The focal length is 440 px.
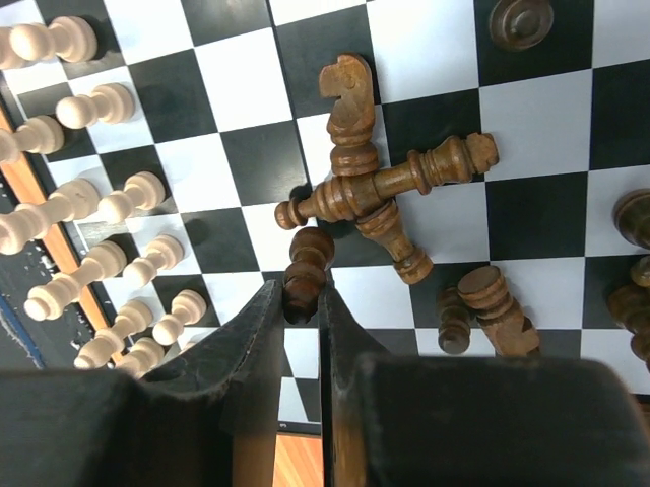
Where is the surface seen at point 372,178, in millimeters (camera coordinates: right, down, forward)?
(16, -22, 149)

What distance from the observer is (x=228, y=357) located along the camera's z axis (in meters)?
0.083

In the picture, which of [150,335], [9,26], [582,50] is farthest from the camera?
[150,335]

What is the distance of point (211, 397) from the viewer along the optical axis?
5.1 centimetres

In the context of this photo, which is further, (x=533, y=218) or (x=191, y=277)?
(x=191, y=277)

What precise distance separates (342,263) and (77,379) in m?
0.152

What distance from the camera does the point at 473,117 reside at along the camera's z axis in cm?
14.3

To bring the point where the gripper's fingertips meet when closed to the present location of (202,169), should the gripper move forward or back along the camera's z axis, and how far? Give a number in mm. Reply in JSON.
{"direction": "forward", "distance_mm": 31}

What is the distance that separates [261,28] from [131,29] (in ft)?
0.174

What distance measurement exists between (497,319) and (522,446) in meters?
0.139

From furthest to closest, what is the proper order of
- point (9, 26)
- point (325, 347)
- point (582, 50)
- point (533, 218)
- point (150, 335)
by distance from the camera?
point (150, 335)
point (9, 26)
point (533, 218)
point (582, 50)
point (325, 347)

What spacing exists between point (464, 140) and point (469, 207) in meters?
0.027

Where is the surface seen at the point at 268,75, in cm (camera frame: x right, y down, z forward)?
(-2.0, -6.0, 15.5)

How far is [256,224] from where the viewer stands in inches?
7.30

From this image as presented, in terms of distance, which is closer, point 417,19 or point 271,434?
point 271,434

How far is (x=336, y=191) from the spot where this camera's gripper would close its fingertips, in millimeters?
37

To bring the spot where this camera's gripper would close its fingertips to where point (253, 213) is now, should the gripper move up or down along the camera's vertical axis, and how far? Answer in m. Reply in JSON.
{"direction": "up", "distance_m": 0.030}

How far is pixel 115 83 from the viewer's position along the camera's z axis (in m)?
0.173

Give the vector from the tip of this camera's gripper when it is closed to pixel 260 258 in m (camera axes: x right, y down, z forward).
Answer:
(-0.020, -0.011, 0.044)

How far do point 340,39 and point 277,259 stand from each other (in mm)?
92

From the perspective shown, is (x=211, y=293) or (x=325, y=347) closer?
(x=325, y=347)

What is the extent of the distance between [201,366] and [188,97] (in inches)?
4.87

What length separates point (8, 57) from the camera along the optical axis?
6.75 inches

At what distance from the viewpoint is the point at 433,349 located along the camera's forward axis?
0.625ft

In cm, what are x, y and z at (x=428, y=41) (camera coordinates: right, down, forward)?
(3.2, -6.4, 13.7)

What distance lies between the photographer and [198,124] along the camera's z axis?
0.562ft

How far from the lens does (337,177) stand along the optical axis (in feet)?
0.500
